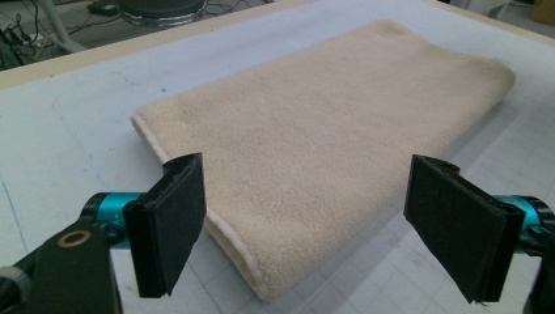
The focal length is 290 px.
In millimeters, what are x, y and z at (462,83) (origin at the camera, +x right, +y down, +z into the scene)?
(190, -76, 289)

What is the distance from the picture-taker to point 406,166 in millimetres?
205

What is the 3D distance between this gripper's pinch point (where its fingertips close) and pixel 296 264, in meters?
0.063

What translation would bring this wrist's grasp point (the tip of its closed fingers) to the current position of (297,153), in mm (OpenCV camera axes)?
(5, -10, 96)

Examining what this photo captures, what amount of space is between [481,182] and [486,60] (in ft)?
0.544

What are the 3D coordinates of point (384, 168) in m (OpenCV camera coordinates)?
(0.076, 0.008, 0.202)

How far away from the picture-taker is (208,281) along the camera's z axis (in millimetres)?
168

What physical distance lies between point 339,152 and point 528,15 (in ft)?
8.791

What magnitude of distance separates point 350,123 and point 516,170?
156mm

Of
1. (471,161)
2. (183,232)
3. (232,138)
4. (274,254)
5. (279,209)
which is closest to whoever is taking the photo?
(183,232)

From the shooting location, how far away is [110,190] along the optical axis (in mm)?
207

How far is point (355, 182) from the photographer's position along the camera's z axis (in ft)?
0.627

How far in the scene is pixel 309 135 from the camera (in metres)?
0.224

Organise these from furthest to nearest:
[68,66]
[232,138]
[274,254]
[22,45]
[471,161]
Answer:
[22,45], [68,66], [471,161], [232,138], [274,254]

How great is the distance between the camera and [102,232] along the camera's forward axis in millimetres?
65

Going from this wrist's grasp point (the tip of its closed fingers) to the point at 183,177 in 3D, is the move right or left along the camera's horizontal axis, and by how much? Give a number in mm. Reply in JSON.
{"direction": "left", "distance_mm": 37}

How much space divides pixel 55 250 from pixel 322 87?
24.7 centimetres

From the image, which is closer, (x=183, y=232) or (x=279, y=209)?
(x=183, y=232)

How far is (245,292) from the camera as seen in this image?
6.52 inches

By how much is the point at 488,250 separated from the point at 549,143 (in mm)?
307

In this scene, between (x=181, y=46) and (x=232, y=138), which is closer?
(x=232, y=138)

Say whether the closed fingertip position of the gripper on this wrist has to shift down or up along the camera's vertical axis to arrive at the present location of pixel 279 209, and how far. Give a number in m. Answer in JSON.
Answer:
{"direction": "down", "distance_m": 0.025}

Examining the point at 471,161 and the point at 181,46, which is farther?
the point at 181,46

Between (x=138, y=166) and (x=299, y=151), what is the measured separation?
0.419ft

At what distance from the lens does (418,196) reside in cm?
9.4

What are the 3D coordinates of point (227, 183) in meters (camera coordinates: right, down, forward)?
(-0.034, 0.018, 0.190)

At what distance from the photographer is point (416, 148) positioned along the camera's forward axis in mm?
218
